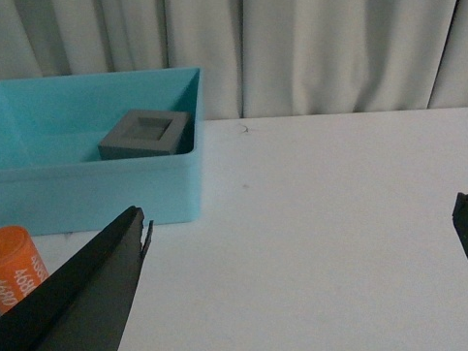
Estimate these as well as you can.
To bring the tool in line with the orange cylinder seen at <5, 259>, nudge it left.
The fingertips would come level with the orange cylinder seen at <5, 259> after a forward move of 5.4 inches.
